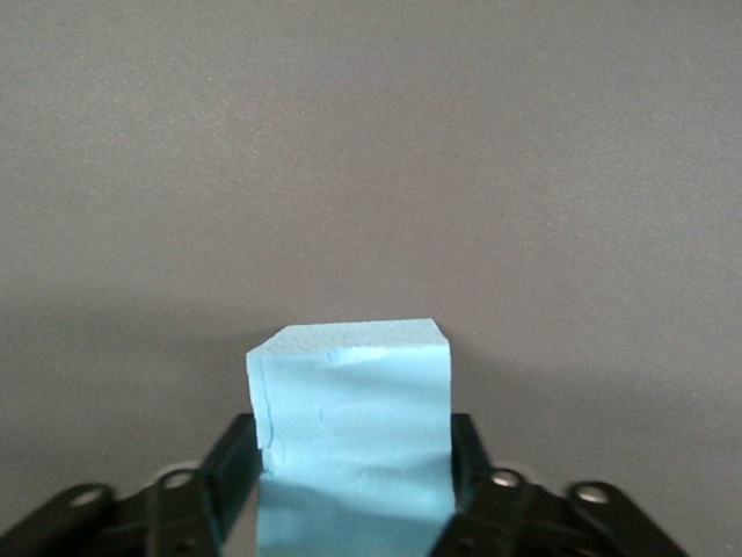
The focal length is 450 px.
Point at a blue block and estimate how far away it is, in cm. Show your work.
Pixel: (351, 397)
Edge pixels: (259, 445), (450, 436)
Span in the image = sqrt((450 - 259)**2 + (445 - 436)**2) = 191 px
Actual span ~ 5.7 cm
Distance = focal length * actual span / span in the image = 450 * 5.7 / 191 = 13.4 cm
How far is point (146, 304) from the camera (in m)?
0.181
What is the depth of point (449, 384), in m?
0.134
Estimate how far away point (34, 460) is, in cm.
18.3
